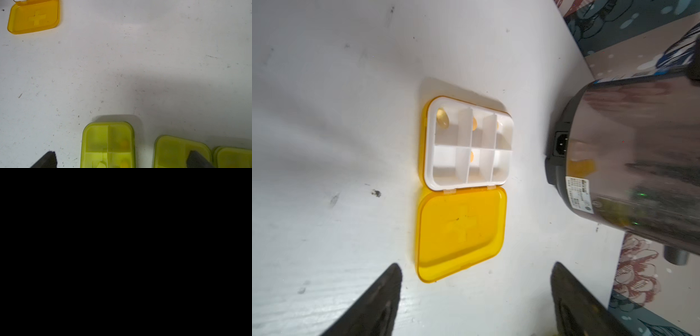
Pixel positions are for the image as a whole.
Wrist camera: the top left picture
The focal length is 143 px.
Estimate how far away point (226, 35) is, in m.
0.246
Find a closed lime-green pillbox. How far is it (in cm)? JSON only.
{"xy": [108, 163], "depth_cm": 17.7}
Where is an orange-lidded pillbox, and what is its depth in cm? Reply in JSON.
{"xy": [35, 3], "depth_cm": 29.4}
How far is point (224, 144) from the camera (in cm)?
19.3
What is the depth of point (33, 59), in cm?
25.5
